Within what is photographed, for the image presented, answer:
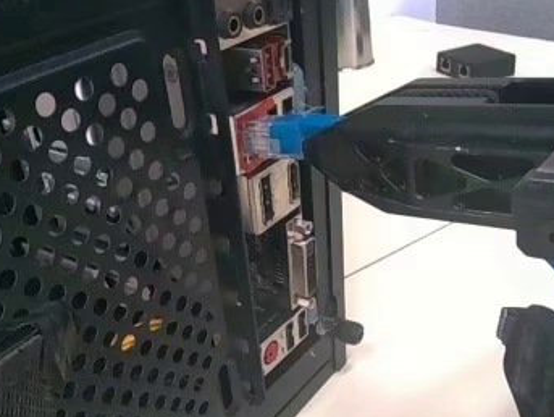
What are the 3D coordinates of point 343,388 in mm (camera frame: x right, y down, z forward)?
(29, 78, 274)

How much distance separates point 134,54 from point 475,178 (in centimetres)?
8.2

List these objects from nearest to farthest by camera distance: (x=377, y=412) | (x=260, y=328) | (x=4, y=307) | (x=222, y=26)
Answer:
1. (x=4, y=307)
2. (x=222, y=26)
3. (x=260, y=328)
4. (x=377, y=412)

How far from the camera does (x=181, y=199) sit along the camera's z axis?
17.4cm

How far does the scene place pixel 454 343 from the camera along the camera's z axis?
0.29 m

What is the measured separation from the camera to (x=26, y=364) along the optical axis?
0.08 meters

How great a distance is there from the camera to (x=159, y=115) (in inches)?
6.31

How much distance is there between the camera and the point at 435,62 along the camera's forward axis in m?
0.67

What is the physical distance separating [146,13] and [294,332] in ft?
0.45

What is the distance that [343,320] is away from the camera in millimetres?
270

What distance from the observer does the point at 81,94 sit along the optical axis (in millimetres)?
138

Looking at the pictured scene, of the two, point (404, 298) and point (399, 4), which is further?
point (399, 4)

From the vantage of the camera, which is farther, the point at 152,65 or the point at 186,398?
the point at 186,398

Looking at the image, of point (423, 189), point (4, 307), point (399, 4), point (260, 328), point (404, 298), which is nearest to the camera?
point (4, 307)

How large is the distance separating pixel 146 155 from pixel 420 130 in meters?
0.07

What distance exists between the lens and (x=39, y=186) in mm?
136

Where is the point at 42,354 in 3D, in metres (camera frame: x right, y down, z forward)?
(-0.033, 0.021, 0.087)

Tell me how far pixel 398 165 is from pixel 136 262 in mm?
71

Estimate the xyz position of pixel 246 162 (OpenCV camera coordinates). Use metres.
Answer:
(-0.010, -0.014, 0.199)

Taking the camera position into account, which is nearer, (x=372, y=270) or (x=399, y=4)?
(x=372, y=270)

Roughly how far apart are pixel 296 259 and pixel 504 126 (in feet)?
0.36

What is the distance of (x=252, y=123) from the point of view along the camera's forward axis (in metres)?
0.19
